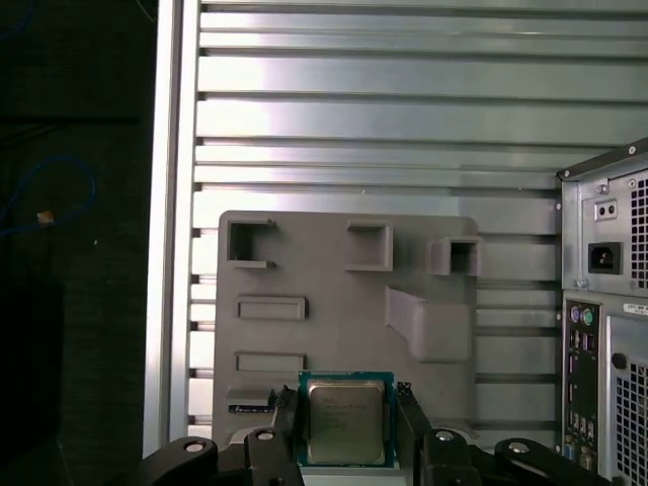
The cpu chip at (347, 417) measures 2.9 centimetres across.
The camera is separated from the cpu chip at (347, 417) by 15.0 centimetres.
